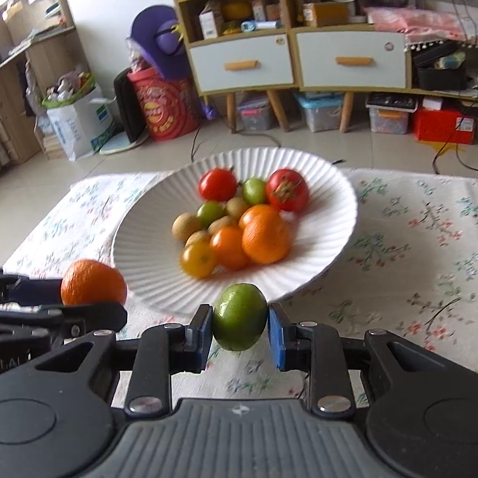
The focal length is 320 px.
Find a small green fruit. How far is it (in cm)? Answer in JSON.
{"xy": [240, 316], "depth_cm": 12.8}
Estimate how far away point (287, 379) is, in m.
0.188
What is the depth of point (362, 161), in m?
0.930
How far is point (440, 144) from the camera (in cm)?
91.7
